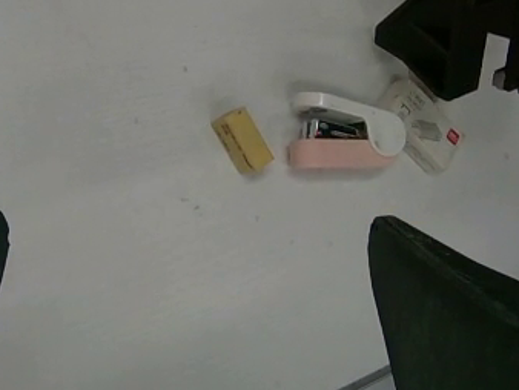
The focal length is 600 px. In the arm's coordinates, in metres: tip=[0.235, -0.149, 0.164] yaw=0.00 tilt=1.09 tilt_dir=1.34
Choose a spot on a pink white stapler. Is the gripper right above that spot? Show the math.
Pink white stapler: at (346, 135)
Where the gripper would land: (66, 238)
Gap right in the image ≈ 0.145 m
Gap up in the image ≈ 0.057 m
Image right, in the arm's axes = (cos(yaw), sin(yaw)) = (cos(0.00), sin(0.00)) = (1.000, 0.000)
Image up, in the arm's axes = (-sin(yaw), cos(yaw)) = (0.000, 1.000)
Move = gap right × image right + gap up × image up = 0.145 × (1.000, 0.000) + 0.057 × (0.000, 1.000) = (0.145, 0.057) m
Target = tip + move = (0.235, -0.149) + (0.145, 0.057) = (0.380, -0.092) m
Length of the move = √(0.145² + 0.057²) = 0.156 m
Lined up (within 0.02 m)? 0.156 ≥ 0.02, so no
